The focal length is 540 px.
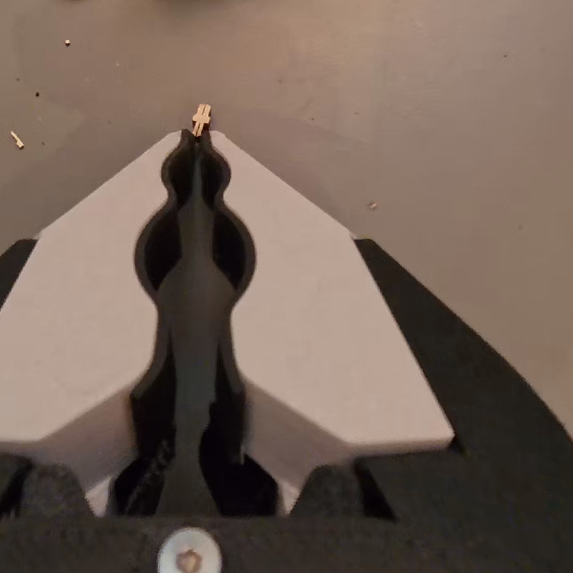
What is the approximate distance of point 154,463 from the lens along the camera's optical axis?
0.150 meters

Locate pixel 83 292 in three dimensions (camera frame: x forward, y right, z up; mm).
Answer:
(81, -32, -1)

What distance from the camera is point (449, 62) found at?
14.4 cm

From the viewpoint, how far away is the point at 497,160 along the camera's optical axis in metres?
0.144

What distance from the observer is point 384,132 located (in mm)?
145

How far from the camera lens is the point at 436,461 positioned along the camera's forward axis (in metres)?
0.070

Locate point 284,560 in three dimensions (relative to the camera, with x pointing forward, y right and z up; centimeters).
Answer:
(5.6, -0.1, -2.4)

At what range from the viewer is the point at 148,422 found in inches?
2.94

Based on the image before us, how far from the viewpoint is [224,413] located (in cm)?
14.9

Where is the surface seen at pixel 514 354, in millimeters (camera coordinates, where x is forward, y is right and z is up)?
(144, 52, -14)

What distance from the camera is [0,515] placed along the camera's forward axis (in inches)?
2.29

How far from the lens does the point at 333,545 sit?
0.189ft
